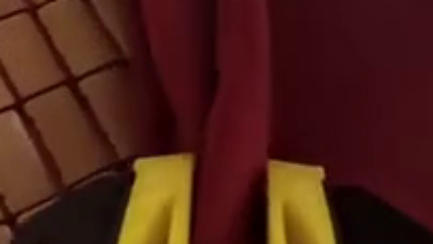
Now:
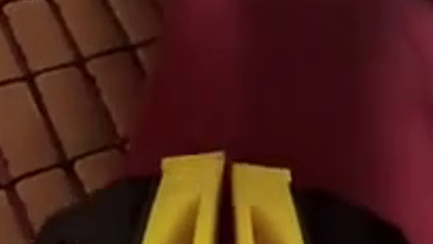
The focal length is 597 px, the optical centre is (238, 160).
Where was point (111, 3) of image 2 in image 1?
[49, 29]
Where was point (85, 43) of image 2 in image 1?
[23, 79]
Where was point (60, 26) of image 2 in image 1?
out of view
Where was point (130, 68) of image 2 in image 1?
[72, 103]
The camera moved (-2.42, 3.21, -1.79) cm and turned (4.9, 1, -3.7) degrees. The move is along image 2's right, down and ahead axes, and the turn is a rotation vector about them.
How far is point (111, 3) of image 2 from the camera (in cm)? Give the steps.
In image 1: (49, 29)
Lens distortion: too large to triangulate
Depth by eye ≈ 26.8 cm
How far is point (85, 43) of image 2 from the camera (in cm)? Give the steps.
In image 1: (23, 79)
Lens distortion: too large to triangulate
Depth by eye ≈ 25.4 cm
